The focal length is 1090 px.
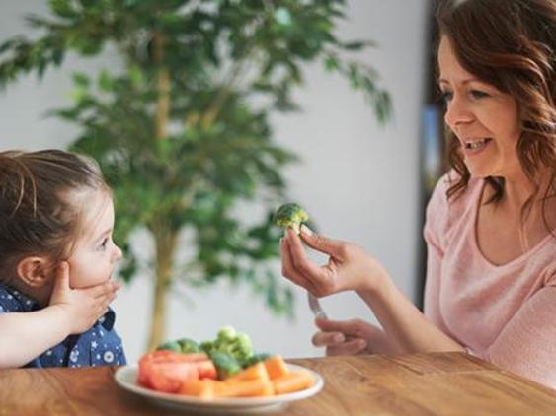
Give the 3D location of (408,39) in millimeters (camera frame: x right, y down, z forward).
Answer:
(456, -590, 3811)

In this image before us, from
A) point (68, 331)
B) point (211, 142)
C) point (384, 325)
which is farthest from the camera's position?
point (211, 142)

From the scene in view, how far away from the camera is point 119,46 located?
3.40 m

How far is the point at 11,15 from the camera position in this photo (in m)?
3.43

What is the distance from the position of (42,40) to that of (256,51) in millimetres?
668

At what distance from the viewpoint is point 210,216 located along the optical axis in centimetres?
340

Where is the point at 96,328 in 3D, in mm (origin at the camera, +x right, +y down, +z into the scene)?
(-287, 191, 1713)

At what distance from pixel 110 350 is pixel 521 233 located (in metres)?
0.74

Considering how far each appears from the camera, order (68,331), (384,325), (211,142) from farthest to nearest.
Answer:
(211,142), (384,325), (68,331)

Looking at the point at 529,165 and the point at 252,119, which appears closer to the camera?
the point at 529,165

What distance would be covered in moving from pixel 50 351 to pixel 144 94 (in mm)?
1764

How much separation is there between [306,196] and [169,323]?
0.64 m

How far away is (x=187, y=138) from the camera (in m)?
3.35

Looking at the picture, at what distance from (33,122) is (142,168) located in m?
0.40

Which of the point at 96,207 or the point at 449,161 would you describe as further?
the point at 449,161

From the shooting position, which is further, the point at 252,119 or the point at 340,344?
the point at 252,119

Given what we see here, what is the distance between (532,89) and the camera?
5.76ft

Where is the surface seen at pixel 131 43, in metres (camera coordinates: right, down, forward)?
(-0.45, -0.51, 3.37)

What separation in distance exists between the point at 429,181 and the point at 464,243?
5.99 ft

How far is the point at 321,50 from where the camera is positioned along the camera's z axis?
131 inches

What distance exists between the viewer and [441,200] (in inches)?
85.9

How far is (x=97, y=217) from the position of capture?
1712mm

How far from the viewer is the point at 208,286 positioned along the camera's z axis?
12.0 feet
